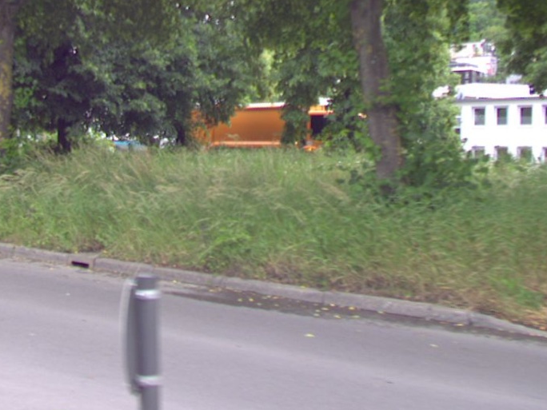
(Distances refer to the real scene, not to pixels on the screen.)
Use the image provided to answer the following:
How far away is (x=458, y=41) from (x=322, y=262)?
5586 mm

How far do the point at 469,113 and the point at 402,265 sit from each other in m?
66.4

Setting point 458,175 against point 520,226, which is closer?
point 520,226

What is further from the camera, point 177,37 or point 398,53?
point 177,37

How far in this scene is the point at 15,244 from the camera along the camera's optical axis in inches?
450

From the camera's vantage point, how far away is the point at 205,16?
1653cm

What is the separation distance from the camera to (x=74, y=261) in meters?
10.5

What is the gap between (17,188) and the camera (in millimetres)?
11811

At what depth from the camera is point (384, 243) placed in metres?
8.68

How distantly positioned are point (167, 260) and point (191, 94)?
1645 centimetres

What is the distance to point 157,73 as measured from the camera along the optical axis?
25.4m

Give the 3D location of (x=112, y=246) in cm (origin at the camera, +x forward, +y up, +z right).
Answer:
(1078, -56, -220)

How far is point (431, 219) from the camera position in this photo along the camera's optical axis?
9067 millimetres

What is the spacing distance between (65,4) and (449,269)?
1156 cm

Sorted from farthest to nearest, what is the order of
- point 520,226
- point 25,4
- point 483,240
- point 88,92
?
point 88,92, point 25,4, point 520,226, point 483,240

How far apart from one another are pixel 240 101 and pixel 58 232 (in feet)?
63.0

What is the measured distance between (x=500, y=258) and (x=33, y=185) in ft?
23.1

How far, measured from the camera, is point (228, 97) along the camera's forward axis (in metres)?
28.0

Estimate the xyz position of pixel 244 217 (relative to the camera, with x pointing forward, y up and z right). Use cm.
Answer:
(1049, -16, -40)

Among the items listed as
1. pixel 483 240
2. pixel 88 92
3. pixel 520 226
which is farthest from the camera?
pixel 88 92

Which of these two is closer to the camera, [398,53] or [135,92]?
[398,53]

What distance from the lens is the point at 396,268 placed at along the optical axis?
8.42m

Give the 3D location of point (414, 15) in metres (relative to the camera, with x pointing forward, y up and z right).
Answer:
(12.86, 2.91, 2.18)
